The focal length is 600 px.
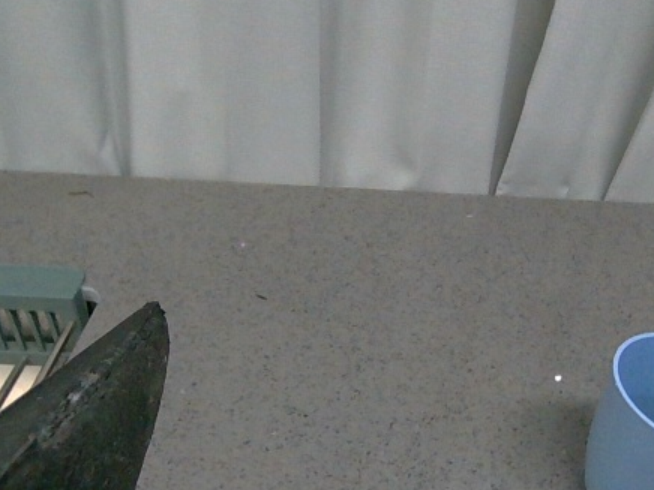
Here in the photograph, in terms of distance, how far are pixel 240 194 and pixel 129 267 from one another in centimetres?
15.0

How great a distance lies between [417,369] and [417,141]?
0.27 metres

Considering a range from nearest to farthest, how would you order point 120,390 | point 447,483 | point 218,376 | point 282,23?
point 120,390
point 447,483
point 218,376
point 282,23

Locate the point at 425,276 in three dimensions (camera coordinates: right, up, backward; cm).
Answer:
(9.0, -2.8, -54.4)

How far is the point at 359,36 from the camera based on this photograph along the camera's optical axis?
569 mm

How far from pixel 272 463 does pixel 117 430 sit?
1.063 feet

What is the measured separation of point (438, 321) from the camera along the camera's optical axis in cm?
49.8

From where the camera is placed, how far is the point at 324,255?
0.56 meters

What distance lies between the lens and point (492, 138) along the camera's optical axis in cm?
61.4

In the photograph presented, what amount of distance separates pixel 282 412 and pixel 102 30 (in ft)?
1.35

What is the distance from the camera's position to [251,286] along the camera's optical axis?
0.53 metres

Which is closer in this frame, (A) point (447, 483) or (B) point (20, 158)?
(A) point (447, 483)

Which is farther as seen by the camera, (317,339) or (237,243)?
(237,243)

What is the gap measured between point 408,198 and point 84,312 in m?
0.34

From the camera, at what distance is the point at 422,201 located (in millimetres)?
645

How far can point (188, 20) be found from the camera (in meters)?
0.56

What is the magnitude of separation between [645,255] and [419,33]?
31.6 cm

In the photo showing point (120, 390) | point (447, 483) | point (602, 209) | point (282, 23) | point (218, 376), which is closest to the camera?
point (120, 390)

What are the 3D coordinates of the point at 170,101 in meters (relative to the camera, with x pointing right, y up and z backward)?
(-0.159, 0.147, -0.612)

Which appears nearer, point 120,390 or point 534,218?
point 120,390

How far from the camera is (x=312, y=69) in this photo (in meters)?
0.58

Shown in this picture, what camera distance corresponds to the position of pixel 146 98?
0.61m

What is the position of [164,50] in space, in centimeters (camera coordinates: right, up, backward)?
(-15.7, 18.9, -57.8)
